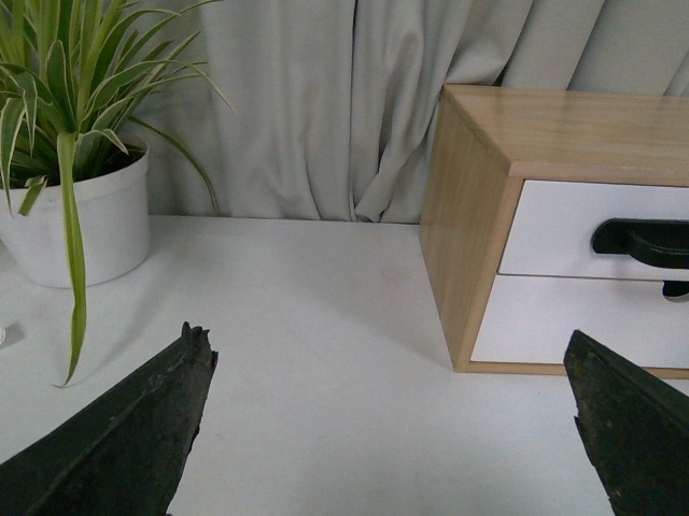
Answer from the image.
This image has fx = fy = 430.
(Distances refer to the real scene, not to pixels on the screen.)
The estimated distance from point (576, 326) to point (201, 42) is 51.9 centimeters.
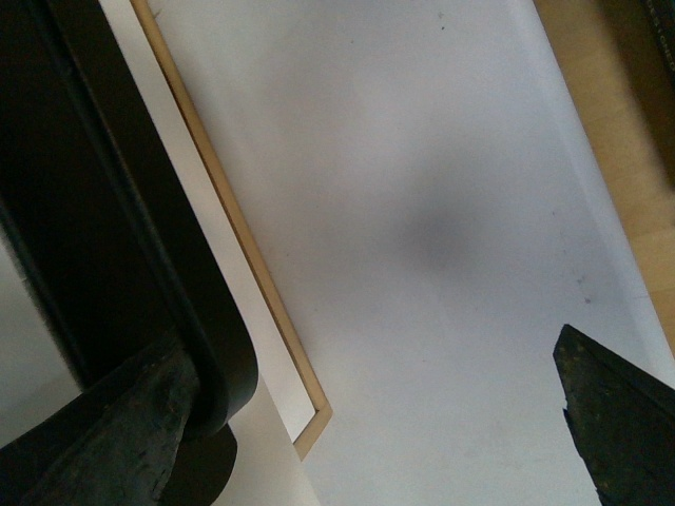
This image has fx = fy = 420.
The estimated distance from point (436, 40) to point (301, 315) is 19.3 centimeters.
